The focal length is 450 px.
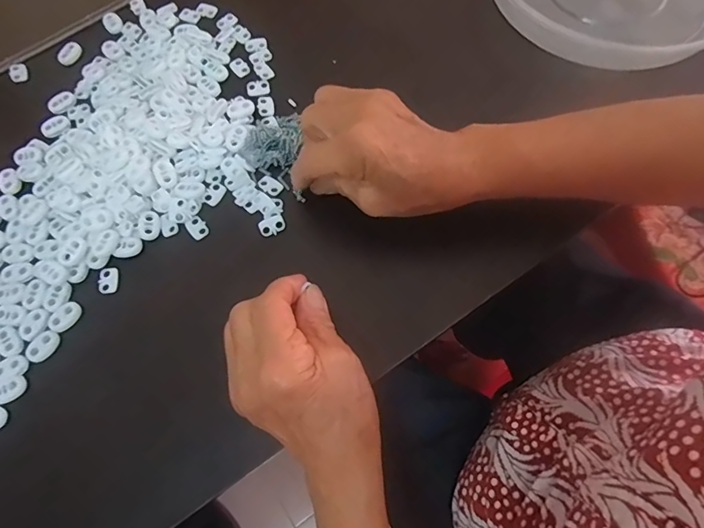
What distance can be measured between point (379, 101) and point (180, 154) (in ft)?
0.56

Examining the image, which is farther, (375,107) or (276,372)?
(375,107)

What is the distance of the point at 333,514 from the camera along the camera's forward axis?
24.3 cm

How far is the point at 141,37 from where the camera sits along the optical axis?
39.9 cm

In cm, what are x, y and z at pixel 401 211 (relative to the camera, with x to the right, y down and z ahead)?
(3.1, -3.3, 28.5)

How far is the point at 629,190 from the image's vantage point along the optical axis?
28.0cm

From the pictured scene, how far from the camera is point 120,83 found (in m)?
0.38

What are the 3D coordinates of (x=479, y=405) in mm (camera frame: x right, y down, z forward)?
(132, 146, 465)

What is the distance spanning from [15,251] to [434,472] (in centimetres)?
39.9

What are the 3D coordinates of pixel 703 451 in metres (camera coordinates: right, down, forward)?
(0.168, 0.089, 0.214)

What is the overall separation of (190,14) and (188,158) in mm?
160

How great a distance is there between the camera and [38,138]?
36.5cm

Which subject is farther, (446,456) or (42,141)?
(446,456)

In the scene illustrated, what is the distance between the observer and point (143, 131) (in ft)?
1.14

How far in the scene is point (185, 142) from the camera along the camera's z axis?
35.0 centimetres

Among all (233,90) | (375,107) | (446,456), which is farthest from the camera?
(446,456)

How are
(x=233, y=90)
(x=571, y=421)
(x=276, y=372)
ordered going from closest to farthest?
(x=276, y=372) → (x=571, y=421) → (x=233, y=90)

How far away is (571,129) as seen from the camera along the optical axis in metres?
0.27

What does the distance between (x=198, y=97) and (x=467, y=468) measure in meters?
0.38

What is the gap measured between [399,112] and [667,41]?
275 millimetres

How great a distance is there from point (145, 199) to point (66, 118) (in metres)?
0.12

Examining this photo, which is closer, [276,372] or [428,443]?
[276,372]

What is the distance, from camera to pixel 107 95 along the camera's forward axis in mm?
373
